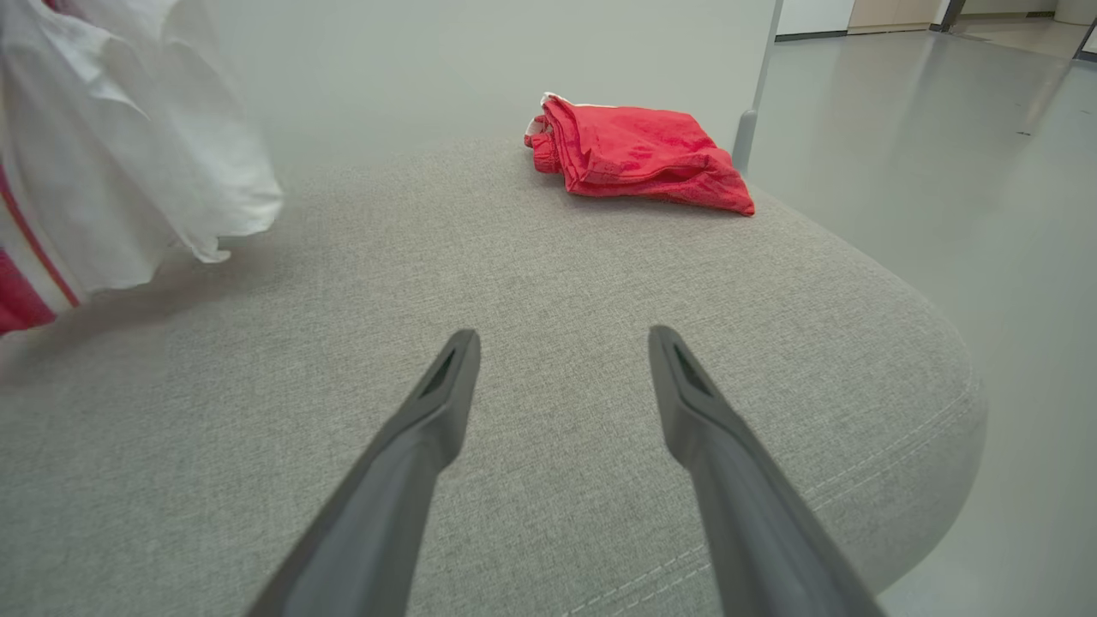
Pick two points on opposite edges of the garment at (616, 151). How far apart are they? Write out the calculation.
Physical size ≈ 16.2 cm
Endpoints: (524, 138), (733, 168)
Size in pixels = sqrt((733 - 524)^2 + (168 - 138)^2) = 211 px
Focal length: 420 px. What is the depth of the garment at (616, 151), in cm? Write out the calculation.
Distance = focal length * physical size / size in pixels = 420 * 16.2 / 211 = 32.2 cm
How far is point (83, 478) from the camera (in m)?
0.17
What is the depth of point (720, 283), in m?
0.26
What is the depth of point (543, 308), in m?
0.24
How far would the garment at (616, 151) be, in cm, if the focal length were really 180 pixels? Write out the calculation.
Distance = focal length * physical size / size in pixels = 180 * 16.2 / 211 = 13.8 cm
